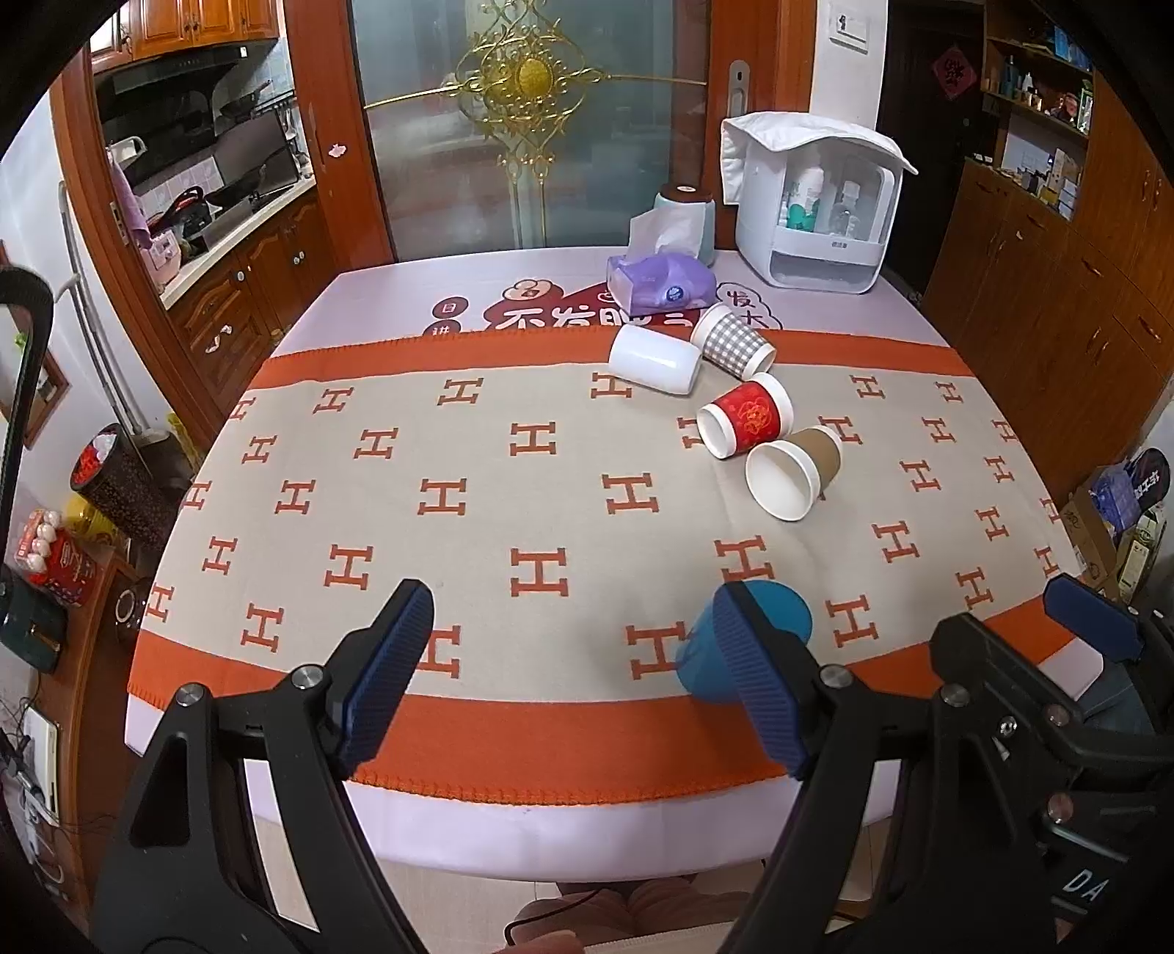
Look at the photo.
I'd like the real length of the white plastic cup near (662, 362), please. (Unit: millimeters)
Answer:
103 millimeters
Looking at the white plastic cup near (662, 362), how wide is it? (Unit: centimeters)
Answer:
6 centimeters
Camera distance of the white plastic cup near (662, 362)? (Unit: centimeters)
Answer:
50 centimeters
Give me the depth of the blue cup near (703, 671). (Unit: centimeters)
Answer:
29 centimeters
